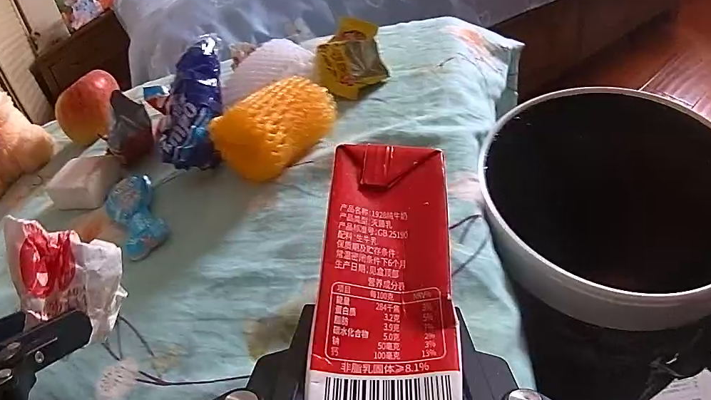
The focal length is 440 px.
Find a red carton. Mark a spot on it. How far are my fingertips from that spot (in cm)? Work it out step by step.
Where the fingertips would meet: pixel (381, 326), depth ~ 12.9 cm
Red carton: pixel (386, 286), depth ~ 10.1 cm
Forward = object depth - fingertip depth = 10.1 - 12.9 = -2.8 cm
Right of the fingertips ~ 0.1 cm
Down from the fingertips ~ -1.8 cm
Distance = sqrt(forward**2 + right**2 + down**2) = sqrt((-2.8)**2 + 0.1**2 + (-1.8)**2) = 3.3 cm
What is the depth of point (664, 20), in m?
1.345
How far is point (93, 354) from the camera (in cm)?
21.4
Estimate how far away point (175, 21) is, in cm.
60.8
